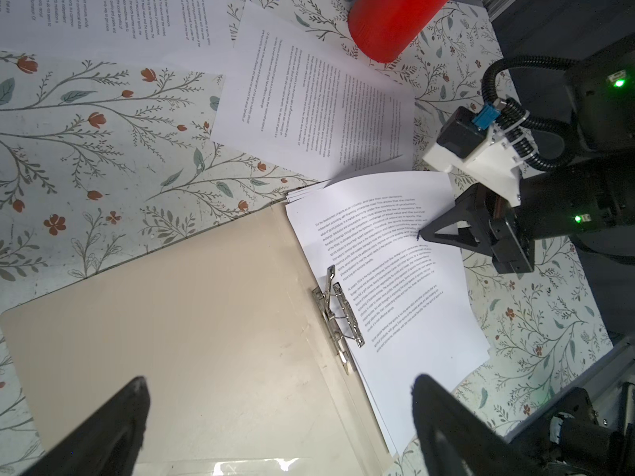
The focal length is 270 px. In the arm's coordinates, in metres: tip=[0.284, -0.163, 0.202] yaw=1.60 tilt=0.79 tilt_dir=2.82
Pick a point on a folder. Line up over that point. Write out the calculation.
Folder: at (206, 316)
Where the gripper would land: (214, 342)
Offset right in the picture ≈ -0.008 m
Offset up in the picture ≈ 0.023 m
Picture right, in the arm's axes = (cos(yaw), sin(yaw)) = (cos(1.60), sin(1.60)) = (-0.029, 1.000)
Picture up, in the arm's axes = (-sin(yaw), cos(yaw)) = (-1.000, -0.029)
Move = offset right × picture right + offset up × picture up = -0.008 × (-0.029, 1.000) + 0.023 × (-1.000, -0.029) = (-0.023, -0.009) m
Goal = tip + move = (0.284, -0.163) + (-0.023, -0.009) = (0.261, -0.172) m
Length of the move = √((-0.023)² + (-0.009)²) = 0.025 m
Already lined up (within 0.02 m)? 0.025 ≥ 0.02, so no
